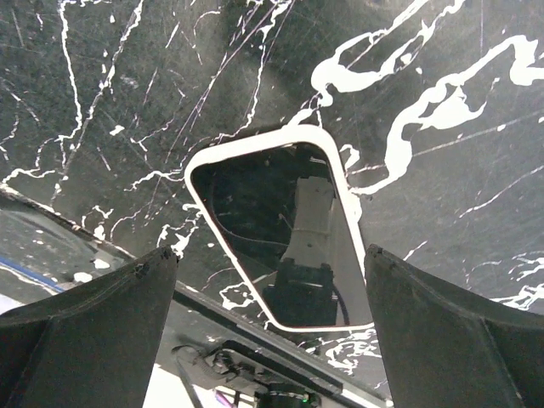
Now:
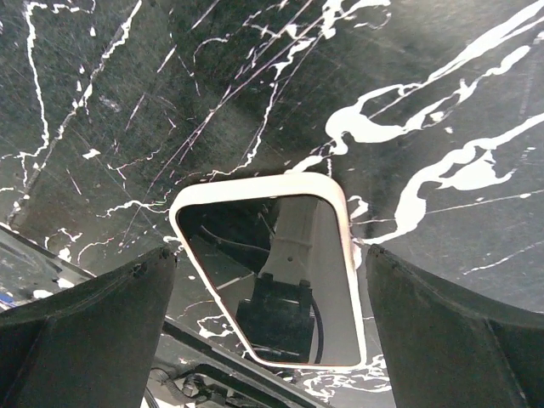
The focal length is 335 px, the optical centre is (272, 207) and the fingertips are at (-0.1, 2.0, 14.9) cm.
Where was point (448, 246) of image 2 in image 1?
[439, 188]
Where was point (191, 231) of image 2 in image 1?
[206, 194]
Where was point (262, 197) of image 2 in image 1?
[262, 150]
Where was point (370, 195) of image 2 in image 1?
[359, 142]
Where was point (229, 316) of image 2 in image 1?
[249, 283]
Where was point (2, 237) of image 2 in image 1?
[45, 223]
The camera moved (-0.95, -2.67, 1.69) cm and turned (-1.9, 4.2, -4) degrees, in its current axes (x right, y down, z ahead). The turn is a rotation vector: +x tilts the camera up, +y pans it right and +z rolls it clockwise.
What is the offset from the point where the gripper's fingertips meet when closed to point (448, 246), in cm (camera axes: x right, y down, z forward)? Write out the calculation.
Same point in image 1: (439, 188)
Lens distortion: small
With the camera's turn undone = (439, 188) rotated by (1.9, -4.2, 4) degrees = (411, 188)
Shift in y = 188 − 246 = -58 px
Pixels from centre = 188 − 207 = -19 px
Depth = (focal length × move down − pixels from centre × move ahead) / shift = (335 × (-2.67) − (-19) × 1.69) / (-58) = (-894.45 − (-32.11)) / (-58) = -862.34 / (-58) = 14.9 cm
Right of the camera = (x − centre x) × depth / focal length = (448 − 272) × 14.9 / 335 = 7.8 cm
Down from the camera = (y − centre y) × depth / focal length = (246 − 207) × 14.9 / 335 = 1.7 cm
From the fingertips = (right, down, depth) − fingertips = (7.8, 1.7, 14.9) − (-0.1, 2.0, 14.9) = (7.9, -0.3, 0.0) cm
Would closing now pinch that exact spot? no
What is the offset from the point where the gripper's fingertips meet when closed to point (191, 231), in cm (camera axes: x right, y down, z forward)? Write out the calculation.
Same point in image 1: (206, 194)
Lens distortion: small
With the camera's turn undone = (206, 194) rotated by (1.9, -4.2, 4) degrees = (181, 177)
Shift in y = 177 − 231 = -54 px
Pixels from centre = 177 − 207 = -30 px
Depth = (focal length × move down − pixels from centre × move ahead) / shift = (335 × (-2.67) − (-30) × 1.69) / (-54) = (-894.45 − (-50.7)) / (-54) = -843.75 / (-54) = 15.6 cm
Right of the camera = (x − centre x) × depth / focal length = (191 − 272) × 15.6 / 335 = -3.8 cm
Down from the camera = (y − centre y) × depth / focal length = (231 − 207) × 15.6 / 335 = 1.1 cm
From the fingertips = (right, down, depth) − fingertips = (-3.8, 1.1, 15.6) − (-0.1, 2.0, 14.9) = (-3.7, -0.9, 0.7) cm
Would closing now pinch that exact spot? maybe
